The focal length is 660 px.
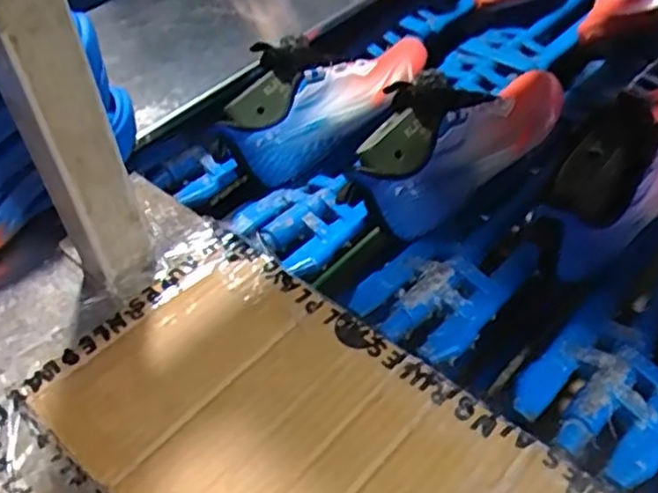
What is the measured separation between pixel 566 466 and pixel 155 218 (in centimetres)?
34.1

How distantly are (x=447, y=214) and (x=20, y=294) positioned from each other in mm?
335

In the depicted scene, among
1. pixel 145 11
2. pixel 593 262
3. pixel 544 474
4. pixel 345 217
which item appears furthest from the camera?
pixel 145 11

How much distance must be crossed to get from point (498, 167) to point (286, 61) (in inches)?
8.55

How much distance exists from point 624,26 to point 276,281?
0.51 meters

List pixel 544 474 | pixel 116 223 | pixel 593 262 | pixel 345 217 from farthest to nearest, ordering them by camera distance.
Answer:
pixel 345 217, pixel 593 262, pixel 116 223, pixel 544 474

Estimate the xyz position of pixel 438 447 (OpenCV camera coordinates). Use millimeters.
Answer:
(63, 115, 379)

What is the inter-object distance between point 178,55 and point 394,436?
45.1 centimetres

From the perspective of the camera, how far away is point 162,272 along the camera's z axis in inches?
18.84

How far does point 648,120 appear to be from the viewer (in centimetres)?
47.8

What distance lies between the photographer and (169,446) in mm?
385

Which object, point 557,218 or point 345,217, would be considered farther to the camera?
point 345,217

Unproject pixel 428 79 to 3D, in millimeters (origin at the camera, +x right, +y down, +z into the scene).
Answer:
(84, -141, 558)

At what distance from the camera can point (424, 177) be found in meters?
0.54

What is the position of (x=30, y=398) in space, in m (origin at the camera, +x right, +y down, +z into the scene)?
(-0.187, 0.095, 0.413)

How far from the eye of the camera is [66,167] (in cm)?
39.9

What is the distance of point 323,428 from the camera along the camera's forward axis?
389 millimetres

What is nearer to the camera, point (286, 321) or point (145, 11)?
point (286, 321)

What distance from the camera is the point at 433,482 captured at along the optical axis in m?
0.36

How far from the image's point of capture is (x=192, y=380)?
0.41 m

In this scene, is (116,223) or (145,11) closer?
(116,223)

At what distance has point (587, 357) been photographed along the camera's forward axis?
0.45 metres

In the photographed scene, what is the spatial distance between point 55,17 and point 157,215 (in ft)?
0.70
